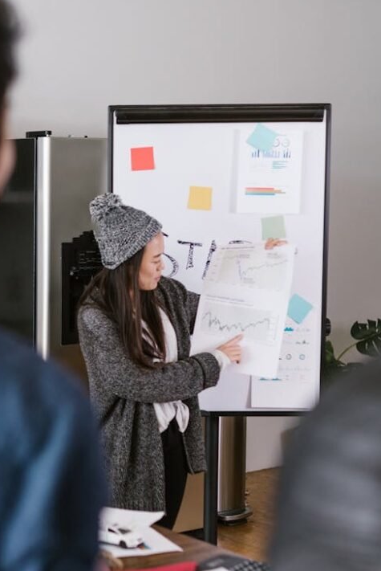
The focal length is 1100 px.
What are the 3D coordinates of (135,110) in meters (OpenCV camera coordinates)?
(-0.19, -0.60, 3.79)

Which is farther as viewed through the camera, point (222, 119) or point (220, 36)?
point (220, 36)

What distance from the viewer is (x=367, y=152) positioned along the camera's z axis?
239 inches

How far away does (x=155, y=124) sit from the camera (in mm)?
3806

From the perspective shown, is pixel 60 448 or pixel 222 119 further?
pixel 222 119

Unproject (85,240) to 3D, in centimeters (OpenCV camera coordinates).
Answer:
(-41, -17, 427)

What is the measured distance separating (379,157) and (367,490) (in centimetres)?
565

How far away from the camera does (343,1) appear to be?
596cm

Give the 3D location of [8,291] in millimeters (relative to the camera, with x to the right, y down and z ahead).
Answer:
(-716, 25, 4301)

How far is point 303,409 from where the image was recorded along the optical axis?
3744 mm

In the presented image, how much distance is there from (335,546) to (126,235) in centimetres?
263

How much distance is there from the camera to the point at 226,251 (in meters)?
3.74

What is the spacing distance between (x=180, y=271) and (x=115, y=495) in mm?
890

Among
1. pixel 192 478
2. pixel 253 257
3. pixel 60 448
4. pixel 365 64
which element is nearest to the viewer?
pixel 60 448

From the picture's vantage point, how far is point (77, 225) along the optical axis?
14.0 ft

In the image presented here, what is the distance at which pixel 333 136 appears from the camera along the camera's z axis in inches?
232

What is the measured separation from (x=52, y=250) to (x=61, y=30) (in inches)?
47.3

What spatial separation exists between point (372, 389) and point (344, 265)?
17.7 ft

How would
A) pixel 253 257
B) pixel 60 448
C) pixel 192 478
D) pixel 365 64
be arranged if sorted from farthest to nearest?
pixel 365 64 > pixel 192 478 > pixel 253 257 > pixel 60 448

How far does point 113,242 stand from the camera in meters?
3.24

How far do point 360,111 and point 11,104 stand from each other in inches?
201

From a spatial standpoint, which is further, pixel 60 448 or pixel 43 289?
pixel 43 289

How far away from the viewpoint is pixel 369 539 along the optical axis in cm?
62
